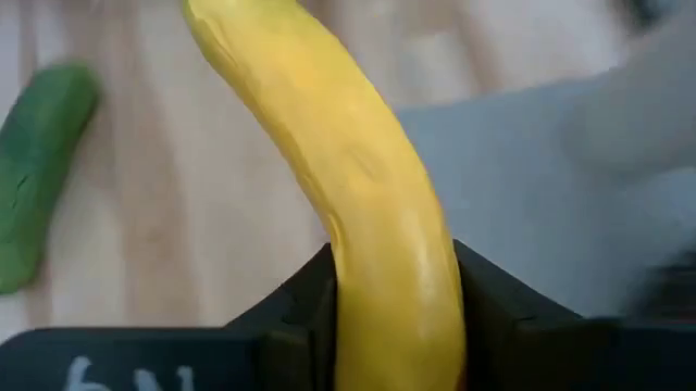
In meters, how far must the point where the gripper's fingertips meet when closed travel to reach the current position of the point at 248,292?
0.183

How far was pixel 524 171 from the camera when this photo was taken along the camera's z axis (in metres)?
0.329

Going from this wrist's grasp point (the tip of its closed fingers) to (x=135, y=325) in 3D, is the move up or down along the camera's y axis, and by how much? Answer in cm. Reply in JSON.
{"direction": "down", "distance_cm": 7.2}

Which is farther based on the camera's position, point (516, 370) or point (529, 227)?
point (529, 227)

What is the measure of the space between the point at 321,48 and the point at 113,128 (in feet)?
0.920

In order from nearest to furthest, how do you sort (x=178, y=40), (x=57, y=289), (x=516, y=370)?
(x=516, y=370) < (x=57, y=289) < (x=178, y=40)

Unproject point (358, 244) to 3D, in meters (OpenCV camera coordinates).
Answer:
(0.002, 0.011, 0.081)

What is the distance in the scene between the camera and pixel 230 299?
0.850ft

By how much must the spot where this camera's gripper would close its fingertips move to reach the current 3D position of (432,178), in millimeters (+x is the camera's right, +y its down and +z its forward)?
(64, -35, 205)

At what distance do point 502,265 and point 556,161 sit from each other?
0.125 metres

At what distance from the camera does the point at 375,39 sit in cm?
36.4

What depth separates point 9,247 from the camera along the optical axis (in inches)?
9.04

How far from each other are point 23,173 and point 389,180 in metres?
0.283

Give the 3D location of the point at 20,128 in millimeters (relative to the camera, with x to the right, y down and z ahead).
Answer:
(-234, -49, 249)

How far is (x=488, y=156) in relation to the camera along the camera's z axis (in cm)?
33.0

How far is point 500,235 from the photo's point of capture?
303 millimetres

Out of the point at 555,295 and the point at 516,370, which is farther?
the point at 555,295

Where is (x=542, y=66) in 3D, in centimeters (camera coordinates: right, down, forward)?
(21.1, -14.2, 38.0)

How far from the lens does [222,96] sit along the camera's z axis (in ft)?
1.040

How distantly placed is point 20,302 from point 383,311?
0.292m

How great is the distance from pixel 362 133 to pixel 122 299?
251 mm

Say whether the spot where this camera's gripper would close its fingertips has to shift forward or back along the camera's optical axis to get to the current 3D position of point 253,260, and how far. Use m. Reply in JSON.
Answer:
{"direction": "forward", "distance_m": 0.162}

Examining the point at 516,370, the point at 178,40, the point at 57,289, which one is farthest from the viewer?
the point at 178,40

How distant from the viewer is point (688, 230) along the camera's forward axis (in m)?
0.322

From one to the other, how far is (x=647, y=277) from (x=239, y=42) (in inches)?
14.86

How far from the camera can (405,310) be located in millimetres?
76
